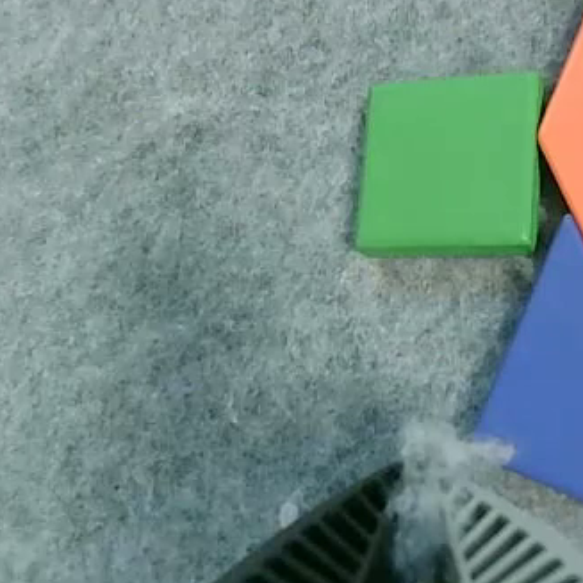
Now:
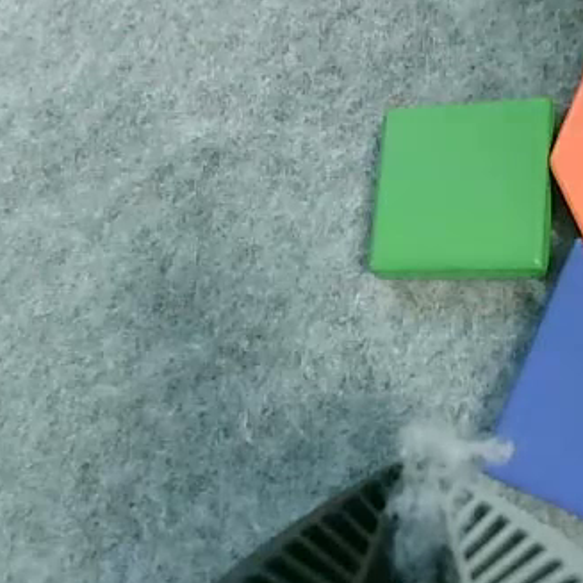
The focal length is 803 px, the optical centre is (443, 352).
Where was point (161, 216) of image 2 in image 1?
[143, 195]
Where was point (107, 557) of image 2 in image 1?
[93, 540]
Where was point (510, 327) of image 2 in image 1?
[498, 304]
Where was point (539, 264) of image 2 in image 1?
[527, 241]
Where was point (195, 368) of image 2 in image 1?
[179, 348]
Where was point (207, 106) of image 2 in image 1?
[189, 81]
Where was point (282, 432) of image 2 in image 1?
[268, 412]
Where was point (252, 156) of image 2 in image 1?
[235, 132]
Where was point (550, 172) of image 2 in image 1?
[538, 146]
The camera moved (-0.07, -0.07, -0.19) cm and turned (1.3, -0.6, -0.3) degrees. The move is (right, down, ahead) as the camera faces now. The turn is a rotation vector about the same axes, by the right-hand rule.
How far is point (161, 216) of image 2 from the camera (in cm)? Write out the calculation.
Match in image 1: (143, 195)
Lens distortion: small
Without the rotation = (143, 195) rotated by (-1.3, 0.6, 0.3) degrees = (155, 213)
Shift in x = 155 - 161 = -6 px, too small to triangulate
Depth by eye ≈ 19.7 cm
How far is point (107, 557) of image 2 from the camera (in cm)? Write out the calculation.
Match in image 1: (93, 540)
Lens distortion: small
Without the rotation = (93, 540) rotated by (-1.3, 0.6, 0.3) degrees = (100, 557)
Shift in x = 100 - 107 = -7 px, too small to triangulate
Depth by eye ≈ 18.1 cm
